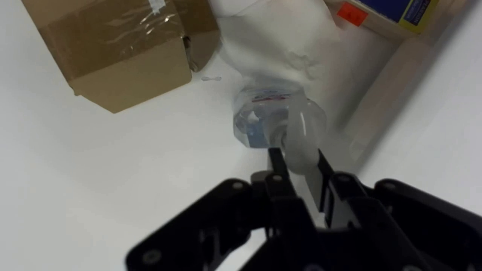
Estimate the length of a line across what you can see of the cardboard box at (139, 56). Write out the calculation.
Real size ≈ 13.7 cm
Opposite edges: (53, 56), (211, 56)
Size in pixels = 211 - 53 = 158 px
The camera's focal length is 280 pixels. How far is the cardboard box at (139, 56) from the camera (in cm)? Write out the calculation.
Depth = focal length · real size / size in pixels = 280 · 13.7 / 158 = 24.3 cm
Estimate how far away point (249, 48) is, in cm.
29.8
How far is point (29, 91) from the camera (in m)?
0.298
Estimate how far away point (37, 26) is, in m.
0.234
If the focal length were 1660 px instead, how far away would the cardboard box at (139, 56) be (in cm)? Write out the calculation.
Depth = focal length · real size / size in pixels = 1660 · 13.7 / 158 = 143.9 cm
